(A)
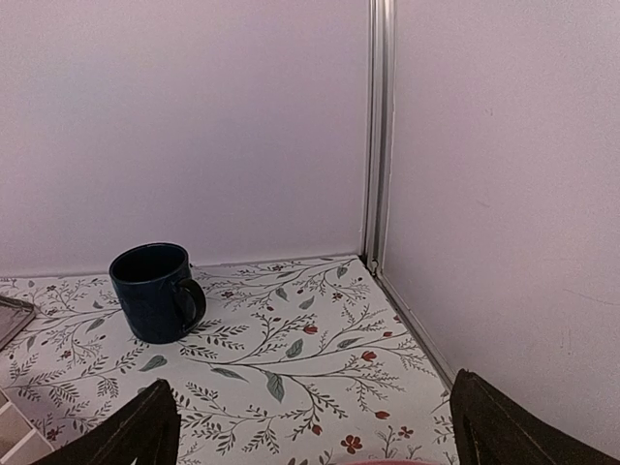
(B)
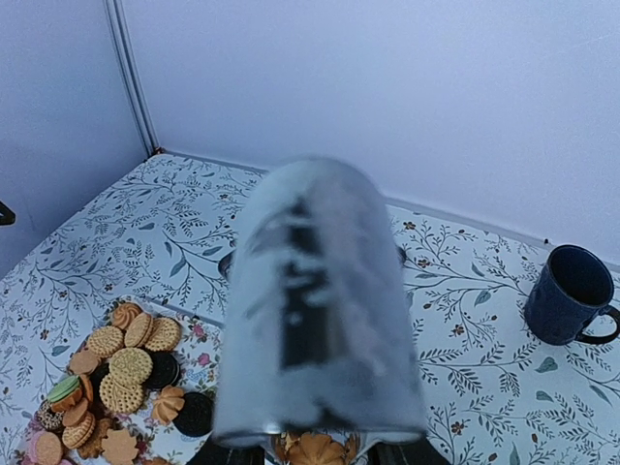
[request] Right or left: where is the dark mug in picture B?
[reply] Right
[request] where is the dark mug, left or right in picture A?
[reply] Left
